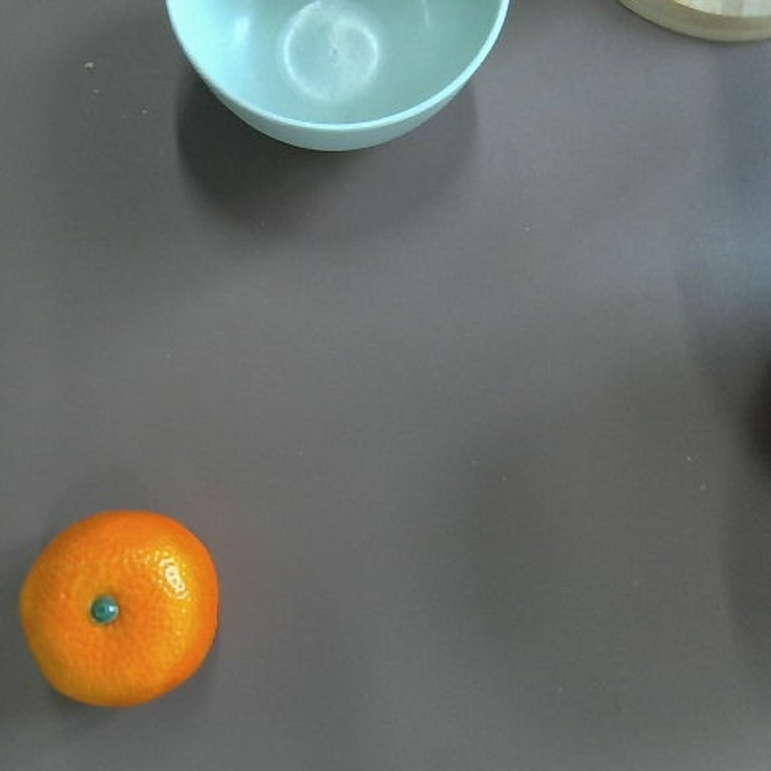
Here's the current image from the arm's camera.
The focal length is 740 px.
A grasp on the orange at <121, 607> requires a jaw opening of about seven centimetres.
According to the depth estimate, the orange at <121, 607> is twenty-six centimetres from the camera.
